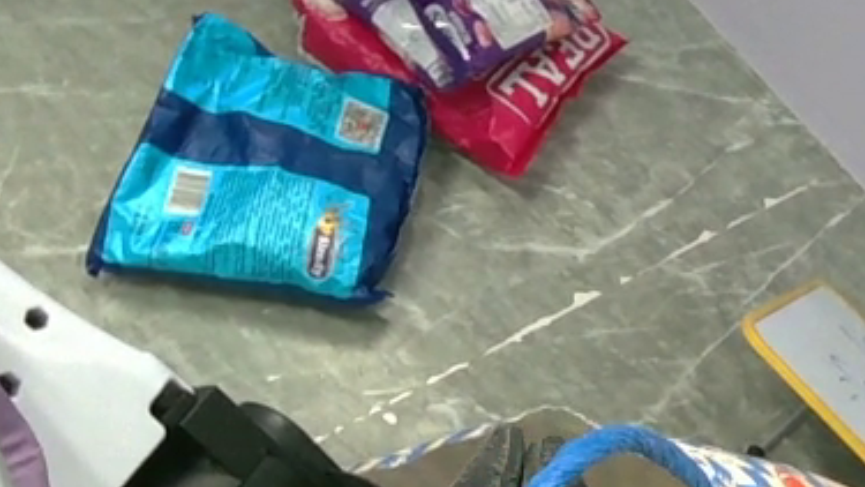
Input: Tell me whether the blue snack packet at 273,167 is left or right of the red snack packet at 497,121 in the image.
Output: Left.
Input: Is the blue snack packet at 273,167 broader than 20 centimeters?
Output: No.
